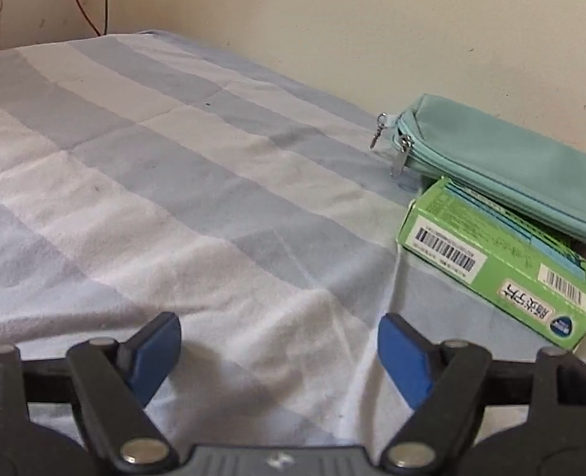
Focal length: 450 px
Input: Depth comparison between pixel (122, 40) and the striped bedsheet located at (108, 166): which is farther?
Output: pixel (122, 40)
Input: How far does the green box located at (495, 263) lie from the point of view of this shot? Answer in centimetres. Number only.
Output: 23.1
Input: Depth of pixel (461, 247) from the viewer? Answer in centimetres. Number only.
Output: 23.9
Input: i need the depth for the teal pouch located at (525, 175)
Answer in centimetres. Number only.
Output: 30.5
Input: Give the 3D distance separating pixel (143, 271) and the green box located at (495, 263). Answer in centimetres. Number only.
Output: 18.1
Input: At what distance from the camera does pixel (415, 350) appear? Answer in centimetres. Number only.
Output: 11.3
